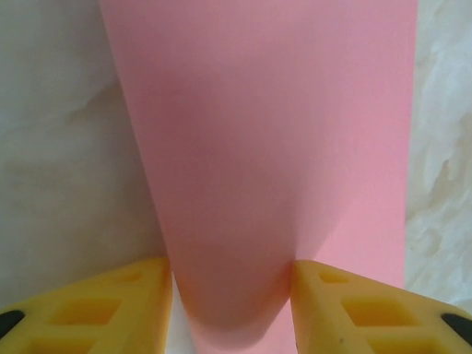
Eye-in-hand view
the paper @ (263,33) vert. offset from the gripper's centerline, wrist cam - up 59 mm
the paper range from camera - 79 mm
the paper lateral position vs fingertips - right 6 mm
